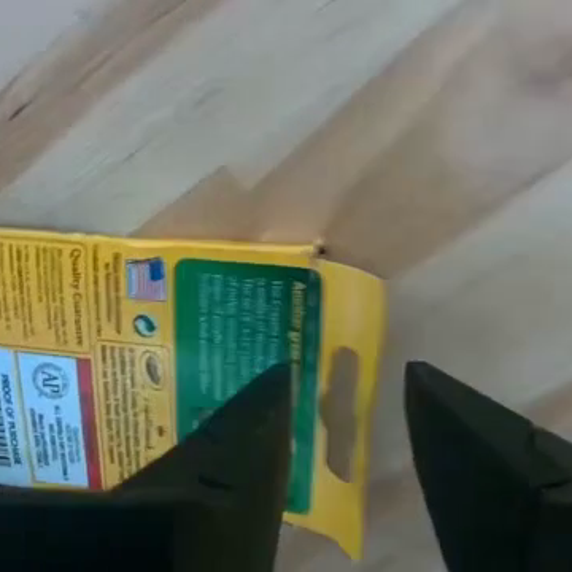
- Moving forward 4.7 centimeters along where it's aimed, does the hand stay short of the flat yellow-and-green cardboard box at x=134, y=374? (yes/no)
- No.
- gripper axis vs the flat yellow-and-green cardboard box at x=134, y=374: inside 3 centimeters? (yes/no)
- No.
